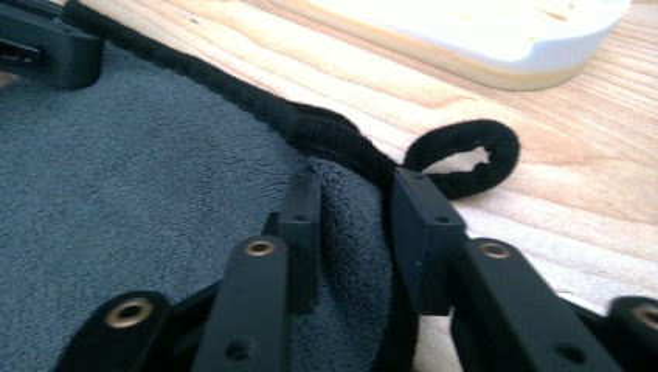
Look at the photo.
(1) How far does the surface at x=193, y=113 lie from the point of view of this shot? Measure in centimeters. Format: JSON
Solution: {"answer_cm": 12.6}
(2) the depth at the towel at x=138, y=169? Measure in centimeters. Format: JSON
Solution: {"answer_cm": 11.2}
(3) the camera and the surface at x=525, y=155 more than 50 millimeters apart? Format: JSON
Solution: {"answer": true}
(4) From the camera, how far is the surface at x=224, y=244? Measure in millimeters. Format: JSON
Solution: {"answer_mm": 96}
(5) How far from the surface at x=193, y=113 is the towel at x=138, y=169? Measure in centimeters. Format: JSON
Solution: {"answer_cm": 2.9}
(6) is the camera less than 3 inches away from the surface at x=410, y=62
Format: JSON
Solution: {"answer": false}
